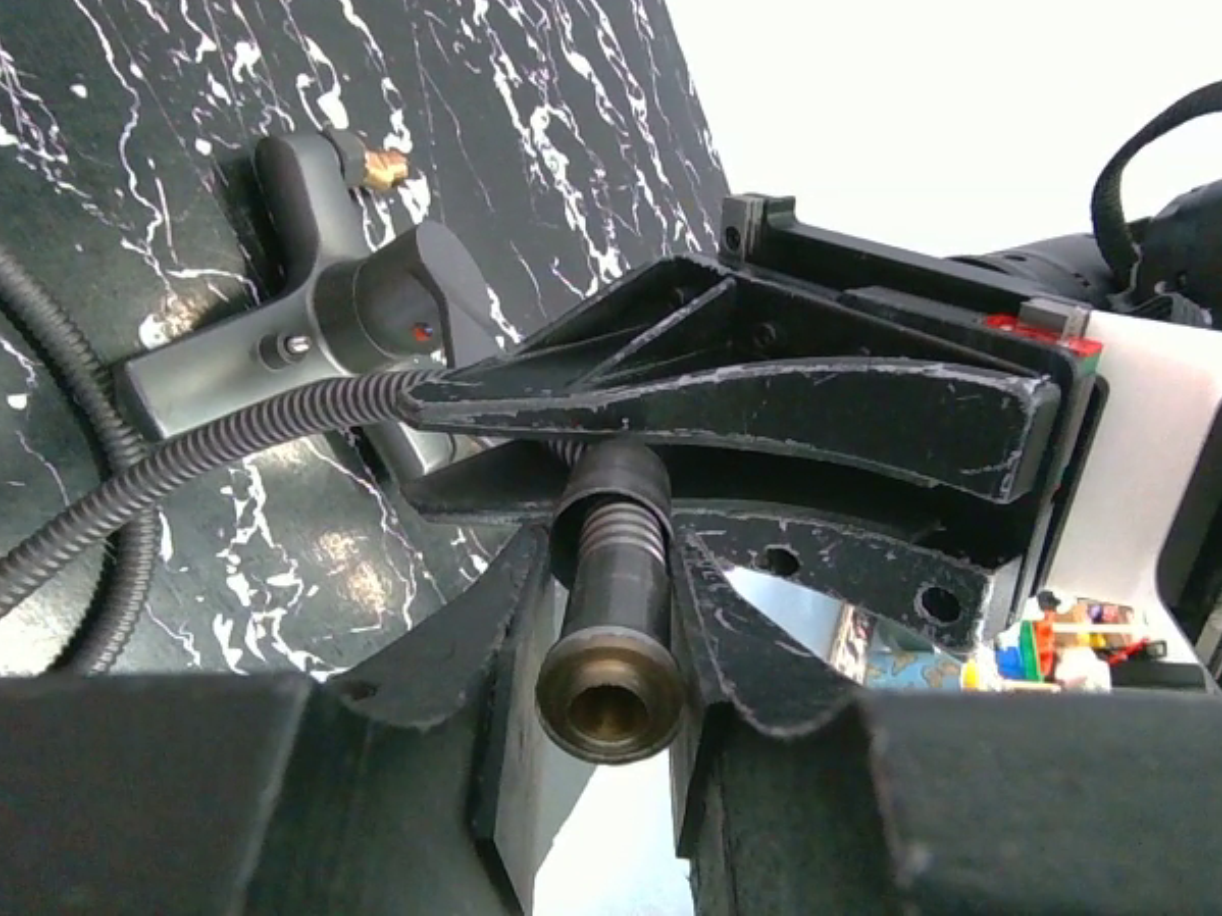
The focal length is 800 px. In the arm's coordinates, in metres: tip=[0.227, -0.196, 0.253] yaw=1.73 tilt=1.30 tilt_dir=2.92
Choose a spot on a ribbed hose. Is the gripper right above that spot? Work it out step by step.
Ribbed hose: at (103, 635)
Spot straight below the gripper: (75, 573)
Gap right in the picture ≈ 0.010 m
Gap up in the picture ≈ -0.022 m
Picture right, in the arm's axes = (cos(yaw), sin(yaw)) = (cos(1.73), sin(1.73)) = (-0.159, 0.987)
Picture up, in the arm's axes = (-sin(yaw), cos(yaw)) = (-0.987, -0.159)
Move = gap right * picture right + gap up * picture up = 0.010 * (-0.159, 0.987) + (-0.022) * (-0.987, -0.159) = (0.020, 0.013) m
Target = tip + move = (0.227, -0.196) + (0.020, 0.013) = (0.247, -0.183) m
Length of the move = sqrt(0.020^2 + 0.013^2) = 0.024 m
Lined up (within 0.02 m)? 0.024 >= 0.02, so no
